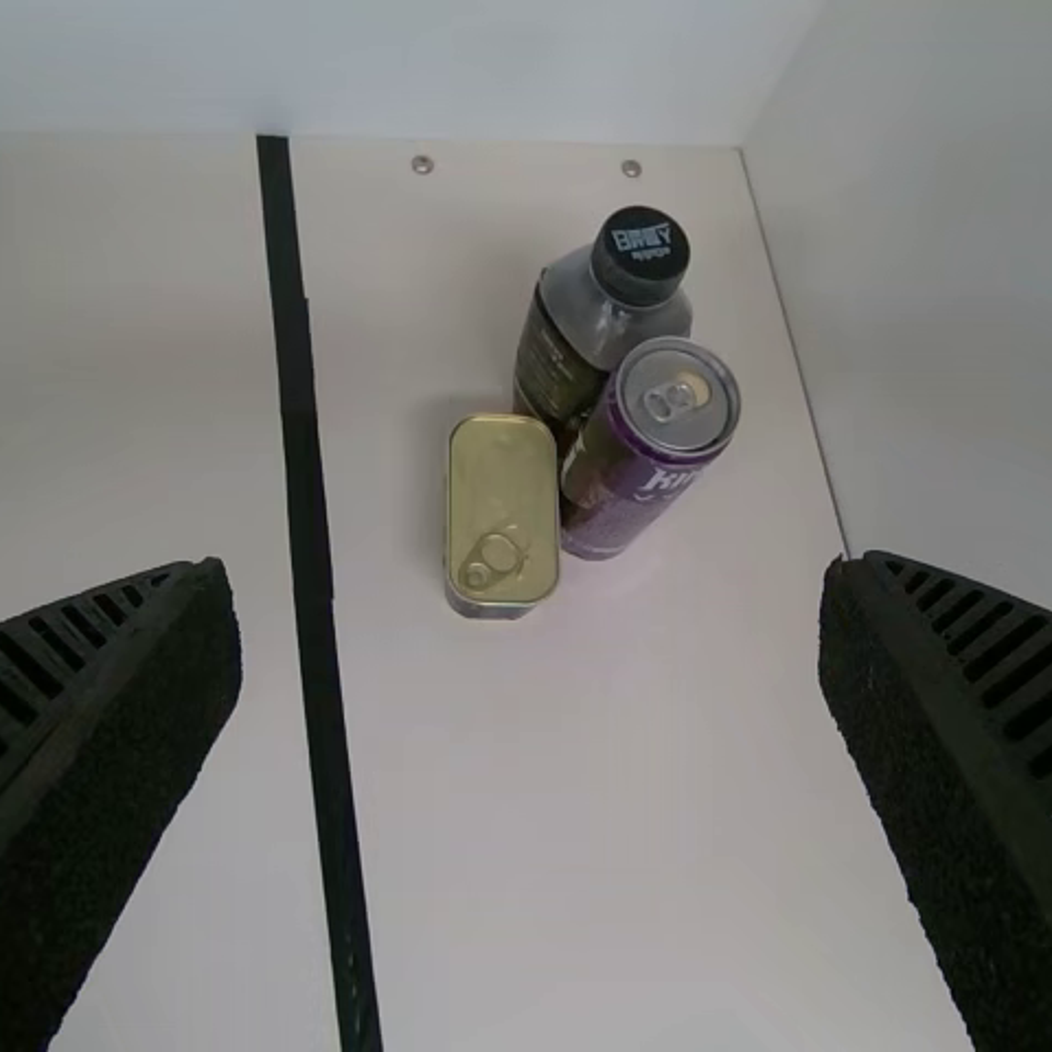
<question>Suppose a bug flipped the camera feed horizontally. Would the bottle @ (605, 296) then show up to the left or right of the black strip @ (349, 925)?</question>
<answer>left</answer>
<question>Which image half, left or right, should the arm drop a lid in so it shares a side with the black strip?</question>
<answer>left</answer>
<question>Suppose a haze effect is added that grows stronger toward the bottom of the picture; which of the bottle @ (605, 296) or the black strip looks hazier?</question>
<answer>the black strip</answer>
